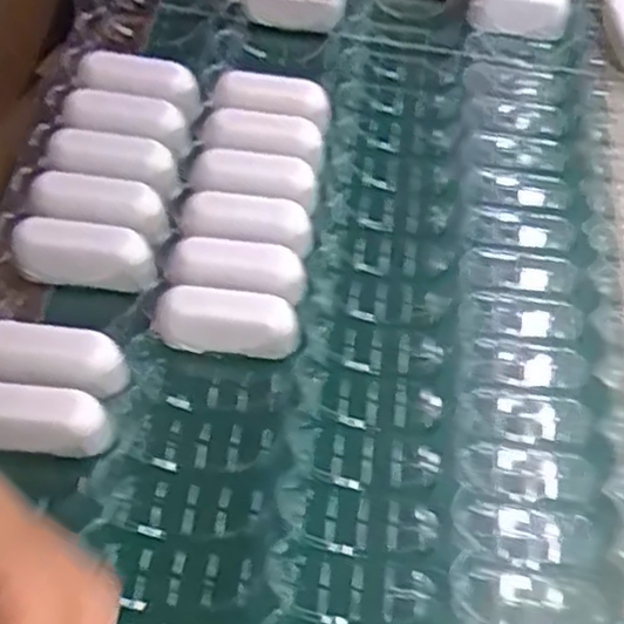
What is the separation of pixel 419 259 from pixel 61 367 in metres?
0.190

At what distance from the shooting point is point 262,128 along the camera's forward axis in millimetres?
452

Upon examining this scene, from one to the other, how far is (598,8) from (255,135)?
0.885 feet

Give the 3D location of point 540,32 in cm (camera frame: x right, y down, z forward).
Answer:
(15.5, -18.6, 54.1)

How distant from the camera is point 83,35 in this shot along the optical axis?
0.499 metres

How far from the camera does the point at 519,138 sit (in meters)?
0.493

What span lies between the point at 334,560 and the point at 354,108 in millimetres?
279

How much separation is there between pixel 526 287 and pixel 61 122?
263 mm

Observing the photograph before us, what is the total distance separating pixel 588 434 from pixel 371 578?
0.130 meters

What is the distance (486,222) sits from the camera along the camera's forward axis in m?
0.448

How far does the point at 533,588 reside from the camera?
0.326 metres

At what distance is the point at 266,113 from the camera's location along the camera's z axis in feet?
1.502

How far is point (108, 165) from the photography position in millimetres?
437

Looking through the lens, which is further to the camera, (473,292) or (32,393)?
(473,292)

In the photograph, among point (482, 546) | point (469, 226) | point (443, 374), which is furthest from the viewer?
point (469, 226)

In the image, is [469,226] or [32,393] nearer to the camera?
[32,393]

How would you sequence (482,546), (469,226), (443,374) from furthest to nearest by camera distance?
(469,226), (443,374), (482,546)

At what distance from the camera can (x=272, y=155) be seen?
0.440 m

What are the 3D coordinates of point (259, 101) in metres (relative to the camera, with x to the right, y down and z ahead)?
(-0.026, -0.115, 0.466)

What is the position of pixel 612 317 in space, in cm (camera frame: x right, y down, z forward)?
(16.3, 0.2, 41.0)

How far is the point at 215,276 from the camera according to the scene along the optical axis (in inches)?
15.53

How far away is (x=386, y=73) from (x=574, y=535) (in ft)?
1.043
